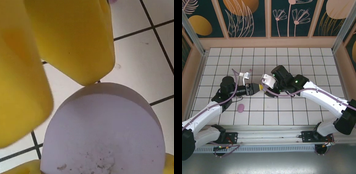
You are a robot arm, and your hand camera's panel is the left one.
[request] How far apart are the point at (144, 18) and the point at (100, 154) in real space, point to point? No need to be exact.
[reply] Around 30 centimeters.
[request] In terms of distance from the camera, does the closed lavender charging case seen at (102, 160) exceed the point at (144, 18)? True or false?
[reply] False.
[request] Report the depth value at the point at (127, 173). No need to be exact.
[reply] Around 7 centimeters.
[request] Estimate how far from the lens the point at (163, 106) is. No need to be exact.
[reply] Around 31 centimeters.
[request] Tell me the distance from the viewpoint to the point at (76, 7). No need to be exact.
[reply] Around 9 centimeters.
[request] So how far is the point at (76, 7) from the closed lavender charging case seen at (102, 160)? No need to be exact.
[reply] Around 5 centimeters.
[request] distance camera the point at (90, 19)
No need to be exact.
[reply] Around 9 centimeters.
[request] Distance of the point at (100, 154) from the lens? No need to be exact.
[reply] Around 7 centimeters.
